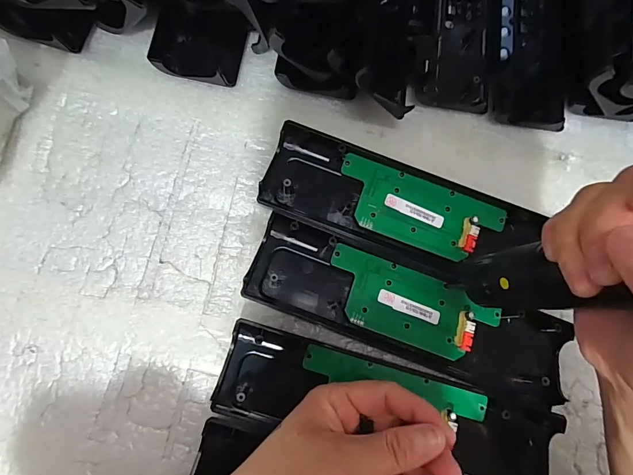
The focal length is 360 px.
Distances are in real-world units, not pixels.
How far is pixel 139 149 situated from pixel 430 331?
0.271m

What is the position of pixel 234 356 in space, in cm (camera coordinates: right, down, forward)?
(-6.1, 8.8, 26.9)

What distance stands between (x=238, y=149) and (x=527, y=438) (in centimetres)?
31.9

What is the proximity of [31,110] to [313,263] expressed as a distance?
25.5 cm

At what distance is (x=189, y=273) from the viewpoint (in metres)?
0.282

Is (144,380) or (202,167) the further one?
(202,167)

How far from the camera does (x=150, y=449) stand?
258 millimetres

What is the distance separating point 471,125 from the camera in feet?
1.054

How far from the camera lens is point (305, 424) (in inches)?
7.63

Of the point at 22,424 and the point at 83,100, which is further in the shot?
the point at 83,100

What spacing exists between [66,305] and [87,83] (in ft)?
0.590

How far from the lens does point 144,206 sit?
0.287 metres

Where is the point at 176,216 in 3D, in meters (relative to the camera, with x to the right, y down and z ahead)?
(-0.111, -0.017, 0.288)

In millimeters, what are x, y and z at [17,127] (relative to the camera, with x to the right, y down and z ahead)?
(-235, -86, 287)

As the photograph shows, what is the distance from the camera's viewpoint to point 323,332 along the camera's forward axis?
28.2 centimetres

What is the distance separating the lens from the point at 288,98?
0.313 m

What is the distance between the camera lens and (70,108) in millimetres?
297

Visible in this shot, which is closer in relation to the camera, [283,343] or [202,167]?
[283,343]

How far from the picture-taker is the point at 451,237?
0.291 meters

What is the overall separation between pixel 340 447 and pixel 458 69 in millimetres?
314

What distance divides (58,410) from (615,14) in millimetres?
496
